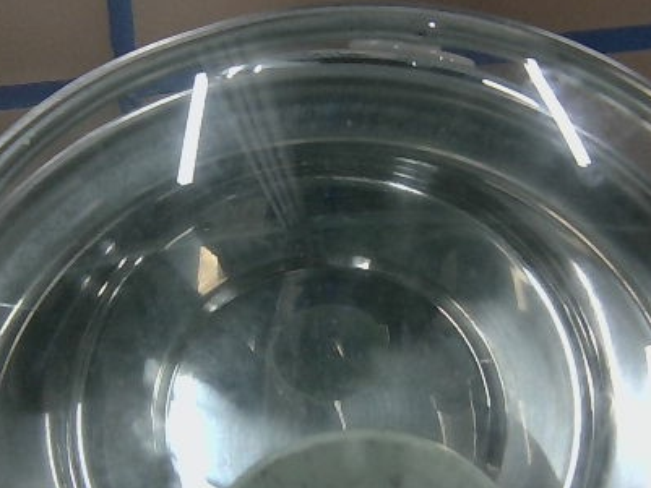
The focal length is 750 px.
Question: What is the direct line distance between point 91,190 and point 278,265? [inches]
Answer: 3.7 in

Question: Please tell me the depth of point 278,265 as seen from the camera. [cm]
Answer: 28.0 cm

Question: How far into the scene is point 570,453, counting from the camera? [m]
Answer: 0.277 m

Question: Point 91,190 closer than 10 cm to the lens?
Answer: no

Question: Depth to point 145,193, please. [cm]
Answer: 21.4 cm

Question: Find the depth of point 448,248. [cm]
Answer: 27.5 cm

